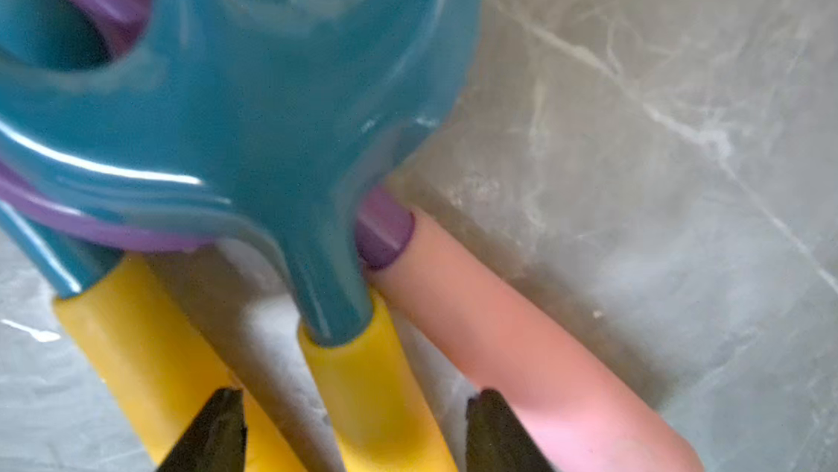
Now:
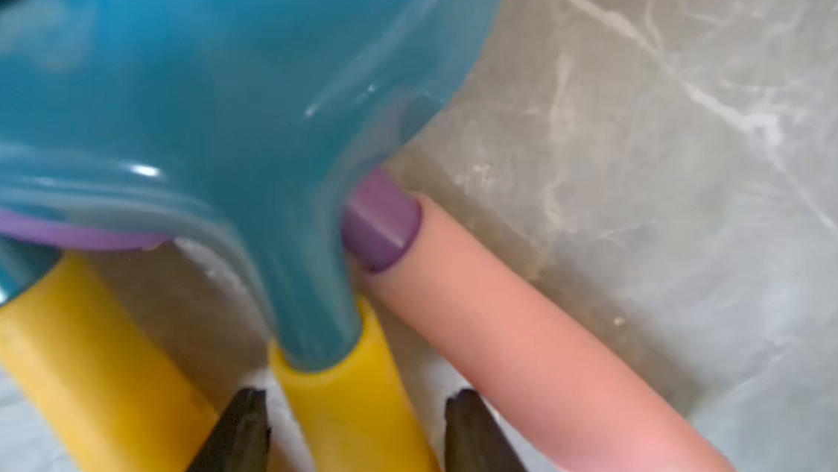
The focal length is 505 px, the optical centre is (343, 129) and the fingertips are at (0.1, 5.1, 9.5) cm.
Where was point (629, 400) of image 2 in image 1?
[601, 388]
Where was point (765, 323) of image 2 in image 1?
[729, 315]
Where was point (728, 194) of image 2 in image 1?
[688, 200]
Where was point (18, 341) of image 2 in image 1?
[91, 324]
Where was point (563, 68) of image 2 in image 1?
[539, 93]
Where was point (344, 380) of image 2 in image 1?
[358, 353]
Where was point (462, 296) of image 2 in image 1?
[448, 292]
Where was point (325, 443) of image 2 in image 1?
[340, 404]
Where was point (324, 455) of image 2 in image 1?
[340, 416]
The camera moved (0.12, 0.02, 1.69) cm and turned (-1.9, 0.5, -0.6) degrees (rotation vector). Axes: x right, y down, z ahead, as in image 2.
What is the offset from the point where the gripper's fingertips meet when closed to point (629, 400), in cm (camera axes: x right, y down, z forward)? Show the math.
Match in image 1: (601, 388)
Lens distortion: small
Corrected for the turn = (601, 388) rotated by (1.9, -0.5, 0.6) degrees = (589, 369)
Shift in x = 589 - 629 = -40 px
Pixels from centre = 589 - 343 = 246 px
Depth = (focal length * move right - pixels from centre * move ahead) / shift = (505 * 0.12 - 246 * 1.69) / (-40) = (60.6 - 415.74) / (-40) = -355.14 / (-40) = 8.9 cm
Right of the camera: about 5.0 cm
Down from the camera: about 4.4 cm
Offset = (right, down, depth) - fingertips = (5.0, 4.4, 8.9) - (0.1, 5.1, 9.5) = (4.9, -0.7, -0.6) cm
Between the fingers? maybe
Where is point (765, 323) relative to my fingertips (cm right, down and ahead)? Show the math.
Match in image 1: (729, 315)
Lens distortion: small
Corrected for the turn = (729, 315) rotated by (1.9, -0.5, 0.6) degrees = (716, 299)
Shift in x = 716 - 765 = -49 px
Pixels from centre = 716 - 343 = 373 px
Depth = (focal length * move right - pixels from centre * move ahead) / shift = (505 * 0.12 - 373 * 1.69) / (-49) = (60.6 - 630.37) / (-49) = -569.77 / (-49) = 11.6 cm
Right of the camera: about 9.7 cm
Down from the camera: about 4.2 cm
Offset = (right, down, depth) - fingertips = (9.7, 4.2, 11.6) - (0.1, 5.1, 9.5) = (9.6, -0.9, 2.1) cm
Between the fingers? no
